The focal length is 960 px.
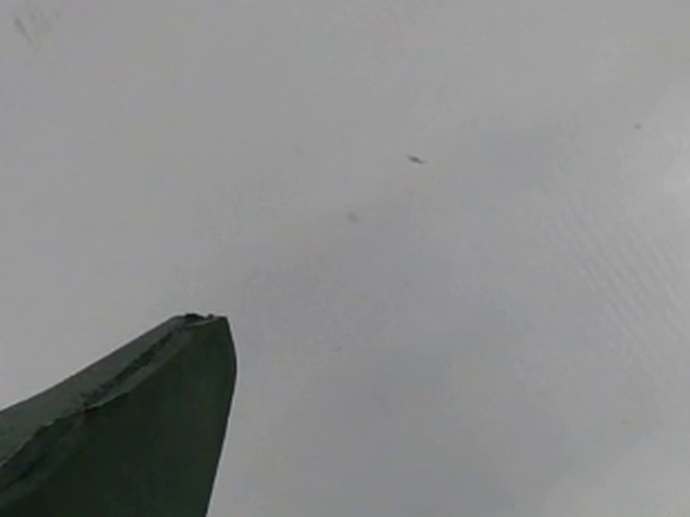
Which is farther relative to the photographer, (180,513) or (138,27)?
(138,27)

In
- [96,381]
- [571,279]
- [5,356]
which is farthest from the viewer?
[5,356]

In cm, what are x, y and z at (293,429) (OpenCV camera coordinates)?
(-2.1, 7.3, 42.1)

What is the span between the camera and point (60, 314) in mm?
452

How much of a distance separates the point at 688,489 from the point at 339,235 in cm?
17.5

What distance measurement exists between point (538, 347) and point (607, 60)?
119 mm

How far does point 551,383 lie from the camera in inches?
15.12

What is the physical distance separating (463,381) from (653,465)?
0.083 m

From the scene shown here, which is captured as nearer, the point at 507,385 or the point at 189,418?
the point at 189,418

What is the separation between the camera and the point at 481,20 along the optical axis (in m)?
0.385

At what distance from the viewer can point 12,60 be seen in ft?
1.485

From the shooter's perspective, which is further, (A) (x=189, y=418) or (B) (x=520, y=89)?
(B) (x=520, y=89)

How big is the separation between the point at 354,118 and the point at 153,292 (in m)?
0.119

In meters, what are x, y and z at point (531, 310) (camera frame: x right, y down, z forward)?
(0.076, 0.021, 0.385)

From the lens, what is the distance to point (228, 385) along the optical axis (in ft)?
0.514

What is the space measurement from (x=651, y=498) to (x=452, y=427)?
85 millimetres

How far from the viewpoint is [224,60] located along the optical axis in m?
0.421

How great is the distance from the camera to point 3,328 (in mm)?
462

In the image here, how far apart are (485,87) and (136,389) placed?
0.296 meters

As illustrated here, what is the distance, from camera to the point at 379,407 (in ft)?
1.339

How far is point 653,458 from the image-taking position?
37.3 cm

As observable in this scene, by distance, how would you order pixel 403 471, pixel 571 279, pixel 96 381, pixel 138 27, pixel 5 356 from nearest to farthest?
pixel 96 381 < pixel 571 279 < pixel 403 471 < pixel 138 27 < pixel 5 356

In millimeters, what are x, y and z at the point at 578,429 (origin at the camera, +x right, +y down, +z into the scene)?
(95, 69, 382)
